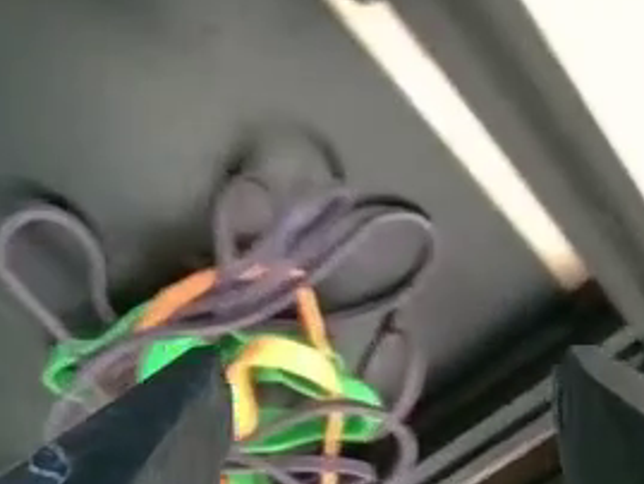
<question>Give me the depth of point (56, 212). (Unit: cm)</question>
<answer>Roughly 17 cm from the viewpoint.</answer>
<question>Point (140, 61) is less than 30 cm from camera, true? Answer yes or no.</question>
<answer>yes</answer>
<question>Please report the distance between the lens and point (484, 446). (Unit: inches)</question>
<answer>Approximately 9 in.</answer>
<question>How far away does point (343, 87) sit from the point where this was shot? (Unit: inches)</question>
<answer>Approximately 7 in.</answer>
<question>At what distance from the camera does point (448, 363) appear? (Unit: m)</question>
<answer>About 0.23 m from the camera.</answer>
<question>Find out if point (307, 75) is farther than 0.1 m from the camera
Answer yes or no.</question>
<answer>yes</answer>
